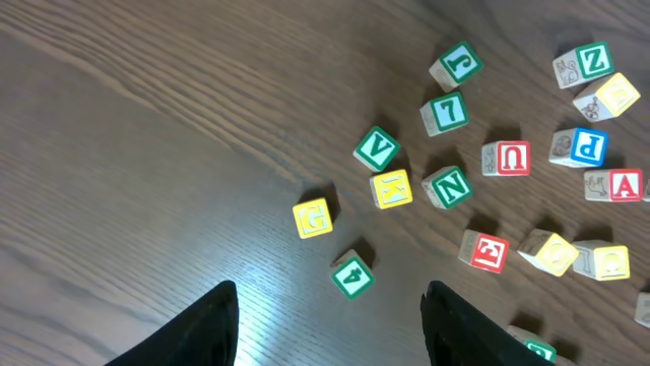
The yellow block @ (x=616, y=93): does the gripper go up or down in its camera picture to point straight at it? up
Left/right offset of the yellow block @ (x=616, y=93) with respect to the end effector? Answer in cm. No need to be exact. 26 to the right
Fingertips to the yellow cube @ (x=312, y=218): how far? Answer in cm. No need to be exact. Just the number. 20
What's the z-distance of the yellow block @ (x=616, y=93) from the camera? Answer in cm. No need to be exact. Just the number. 29
